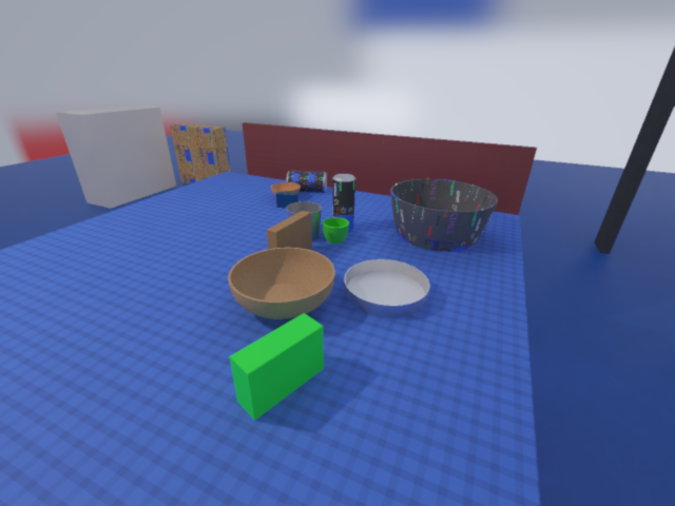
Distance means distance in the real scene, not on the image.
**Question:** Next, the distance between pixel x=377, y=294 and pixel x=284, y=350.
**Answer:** 253 mm

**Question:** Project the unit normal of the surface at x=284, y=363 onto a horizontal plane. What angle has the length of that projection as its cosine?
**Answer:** 0 degrees

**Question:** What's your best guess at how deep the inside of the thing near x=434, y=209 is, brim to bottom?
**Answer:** 101 mm

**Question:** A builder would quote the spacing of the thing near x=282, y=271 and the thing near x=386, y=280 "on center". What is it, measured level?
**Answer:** 178 mm

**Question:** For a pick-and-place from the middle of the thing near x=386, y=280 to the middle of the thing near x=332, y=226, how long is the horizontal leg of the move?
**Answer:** 231 mm

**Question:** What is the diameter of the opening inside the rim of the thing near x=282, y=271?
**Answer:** 163 mm

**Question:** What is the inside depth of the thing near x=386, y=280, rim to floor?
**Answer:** 22 mm

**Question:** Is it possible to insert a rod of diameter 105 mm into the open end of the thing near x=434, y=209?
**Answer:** yes

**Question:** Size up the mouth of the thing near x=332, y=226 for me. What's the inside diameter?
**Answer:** 51 mm

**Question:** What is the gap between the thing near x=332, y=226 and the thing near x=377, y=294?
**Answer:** 128 mm

